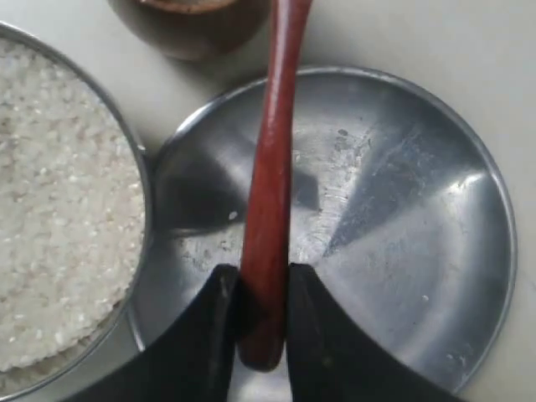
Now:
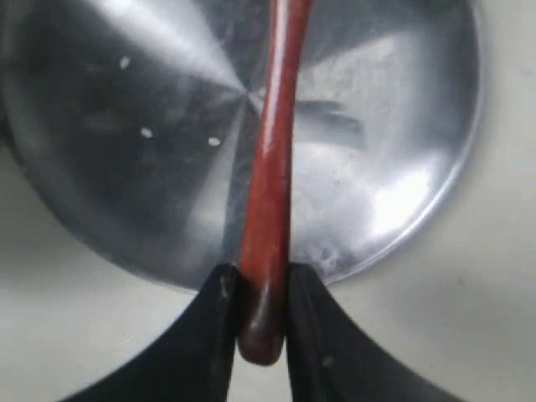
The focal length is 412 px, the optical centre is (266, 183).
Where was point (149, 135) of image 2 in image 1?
hidden
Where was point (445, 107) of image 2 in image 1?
[464, 303]
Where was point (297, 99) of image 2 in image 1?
[350, 271]
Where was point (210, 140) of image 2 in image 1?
hidden
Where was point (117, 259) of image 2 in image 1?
hidden
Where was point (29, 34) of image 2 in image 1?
[164, 185]
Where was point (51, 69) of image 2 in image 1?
[168, 211]
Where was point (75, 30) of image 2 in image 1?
[196, 186]
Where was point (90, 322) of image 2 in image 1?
out of view
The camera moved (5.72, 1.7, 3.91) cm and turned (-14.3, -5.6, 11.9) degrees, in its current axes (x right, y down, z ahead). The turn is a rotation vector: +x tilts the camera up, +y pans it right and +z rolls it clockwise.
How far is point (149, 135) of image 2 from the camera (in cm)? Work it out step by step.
Same point in image 1: hidden, so can't triangulate
Estimated depth ≈ 18.7 cm
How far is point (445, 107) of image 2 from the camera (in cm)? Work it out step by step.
Same point in image 1: (464, 303)
Lens distortion: small
Without the rotation = (464, 303) rotated by (14.3, 5.6, -11.9) degrees = (520, 153)
Disparity in x = 520 − 445 = 75 px
Pixels from centre = 520 − 266 = 254 px
Depth = (focal length × move right − pixels from centre × move ahead) ÷ disparity = (412 × 5.72 − 254 × 3.91) ÷ 75 = (2356.64 − 993.14) ÷ 75 = 1363.5 ÷ 75 = 18.2 cm
